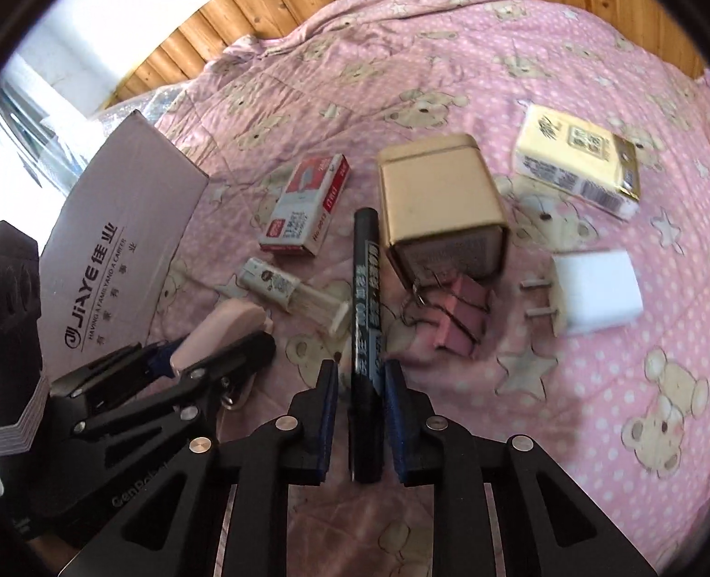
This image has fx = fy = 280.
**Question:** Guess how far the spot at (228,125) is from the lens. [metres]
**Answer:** Estimated at 0.303 metres.

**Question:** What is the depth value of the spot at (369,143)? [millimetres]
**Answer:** 184 millimetres or so.

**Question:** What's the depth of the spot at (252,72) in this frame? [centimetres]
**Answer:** It's roughly 37.1 centimetres from the lens.

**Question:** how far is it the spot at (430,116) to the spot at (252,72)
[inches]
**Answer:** Somewhere around 15.7 inches.

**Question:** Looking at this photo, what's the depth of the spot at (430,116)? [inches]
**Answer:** The depth is 6.9 inches.

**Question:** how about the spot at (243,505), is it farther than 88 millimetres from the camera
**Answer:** No

